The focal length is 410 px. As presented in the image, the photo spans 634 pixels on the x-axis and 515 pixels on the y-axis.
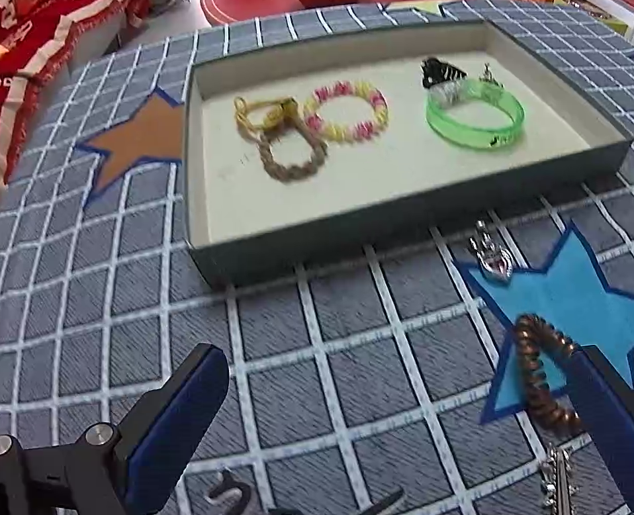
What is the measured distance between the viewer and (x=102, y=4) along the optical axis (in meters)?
1.347

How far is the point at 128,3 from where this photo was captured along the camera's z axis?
1.725 metres

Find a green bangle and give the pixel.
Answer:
[476,117]

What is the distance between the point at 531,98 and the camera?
0.971 feet

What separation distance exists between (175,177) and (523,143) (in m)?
0.253

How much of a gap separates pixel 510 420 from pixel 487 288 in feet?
0.232

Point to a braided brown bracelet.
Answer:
[294,161]

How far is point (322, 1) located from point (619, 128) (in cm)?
67.0

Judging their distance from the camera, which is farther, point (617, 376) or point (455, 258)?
point (455, 258)

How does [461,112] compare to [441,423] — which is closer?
[441,423]

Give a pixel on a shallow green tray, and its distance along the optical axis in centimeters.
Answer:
(403, 221), 21.2 centimeters

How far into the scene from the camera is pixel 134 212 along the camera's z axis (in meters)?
0.263

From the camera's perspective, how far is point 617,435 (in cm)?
6.5

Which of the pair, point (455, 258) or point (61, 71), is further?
point (61, 71)

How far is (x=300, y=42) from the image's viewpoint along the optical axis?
12.72 inches

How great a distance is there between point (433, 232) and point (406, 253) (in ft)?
0.073

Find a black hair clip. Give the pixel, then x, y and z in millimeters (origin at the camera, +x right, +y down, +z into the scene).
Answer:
[437,69], at (95, -156, 301)

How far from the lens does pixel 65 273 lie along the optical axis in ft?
0.786

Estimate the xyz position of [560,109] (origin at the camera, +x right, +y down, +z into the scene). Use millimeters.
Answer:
(197, -122, 277)

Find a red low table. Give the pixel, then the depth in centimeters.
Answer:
[245,2], 84.7 centimeters

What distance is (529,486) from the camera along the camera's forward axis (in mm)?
137

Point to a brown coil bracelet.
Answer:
(545,373)

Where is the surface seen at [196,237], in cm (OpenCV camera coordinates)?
(-6.4, -0.9, 21.0)
